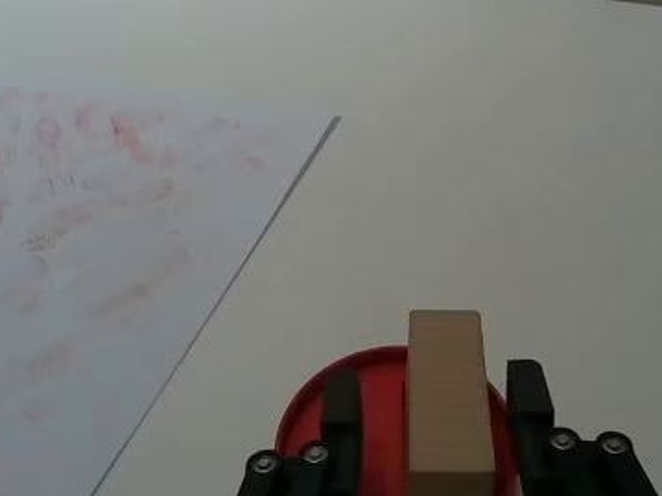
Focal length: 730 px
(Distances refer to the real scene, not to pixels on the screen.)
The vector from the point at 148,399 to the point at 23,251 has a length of 3.3 inches.
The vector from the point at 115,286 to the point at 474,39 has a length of 8.5 inches.
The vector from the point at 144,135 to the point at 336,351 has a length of 5.6 inches.
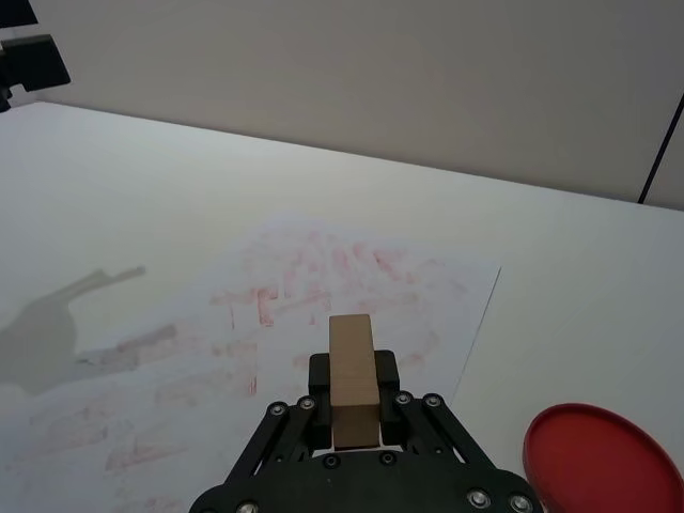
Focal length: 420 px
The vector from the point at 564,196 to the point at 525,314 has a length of 7.5 inches.
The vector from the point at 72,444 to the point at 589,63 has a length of 18.3 inches.
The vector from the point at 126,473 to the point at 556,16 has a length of 17.6 inches.
